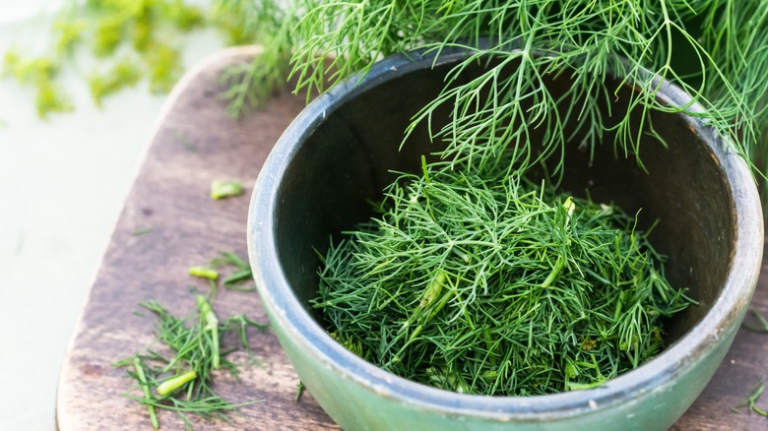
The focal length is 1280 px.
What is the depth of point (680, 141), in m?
0.339
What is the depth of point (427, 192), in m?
0.335
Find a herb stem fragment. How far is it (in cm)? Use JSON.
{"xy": [210, 327], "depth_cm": 36.5}
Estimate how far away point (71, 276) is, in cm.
44.7
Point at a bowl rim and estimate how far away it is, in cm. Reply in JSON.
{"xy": [480, 402], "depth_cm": 28.5}
